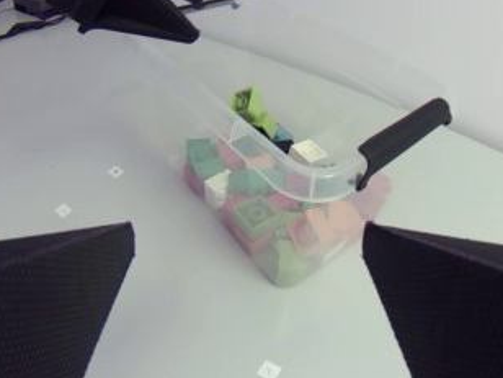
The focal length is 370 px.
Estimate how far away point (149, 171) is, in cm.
44.3
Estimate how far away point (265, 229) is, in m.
0.30
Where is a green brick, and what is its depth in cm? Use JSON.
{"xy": [258, 220], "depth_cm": 30.1}
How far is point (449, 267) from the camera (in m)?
0.06
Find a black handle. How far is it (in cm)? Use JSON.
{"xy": [386, 146], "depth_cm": 21.0}
